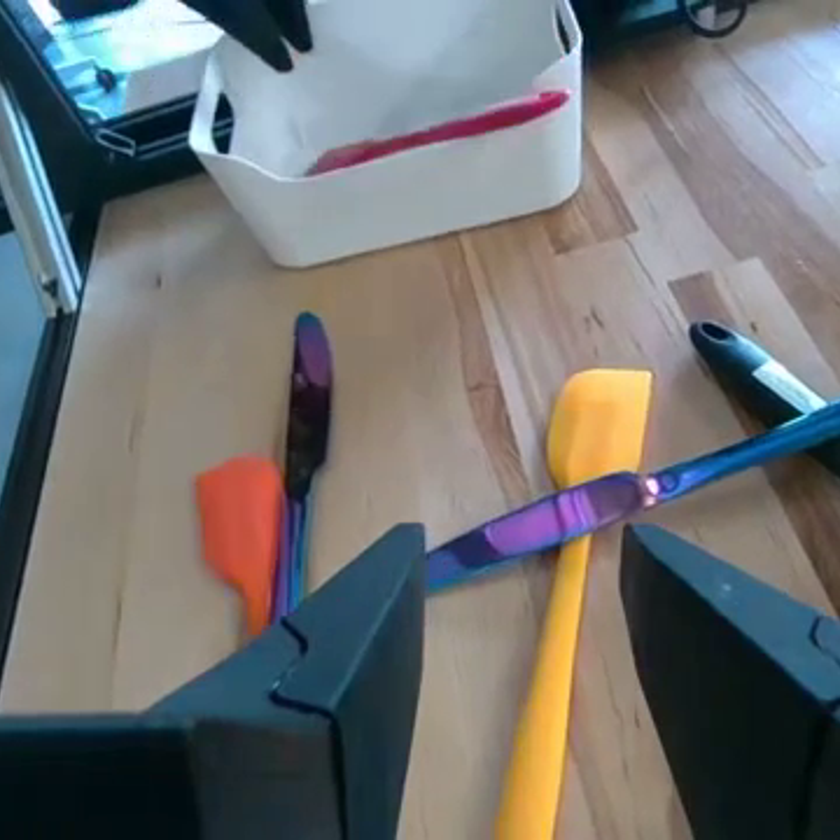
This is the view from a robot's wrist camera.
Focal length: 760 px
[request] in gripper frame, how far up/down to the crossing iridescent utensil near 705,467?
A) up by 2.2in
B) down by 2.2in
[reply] B
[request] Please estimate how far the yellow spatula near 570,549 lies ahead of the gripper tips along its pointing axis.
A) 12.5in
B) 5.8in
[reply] B
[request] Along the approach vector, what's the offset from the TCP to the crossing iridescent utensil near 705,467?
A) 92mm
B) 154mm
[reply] B
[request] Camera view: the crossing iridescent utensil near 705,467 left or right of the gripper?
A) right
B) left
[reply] A
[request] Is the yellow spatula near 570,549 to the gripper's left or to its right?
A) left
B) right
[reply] B
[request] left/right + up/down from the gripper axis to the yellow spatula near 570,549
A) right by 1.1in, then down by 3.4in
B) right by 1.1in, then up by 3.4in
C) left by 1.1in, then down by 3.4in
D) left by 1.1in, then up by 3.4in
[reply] A
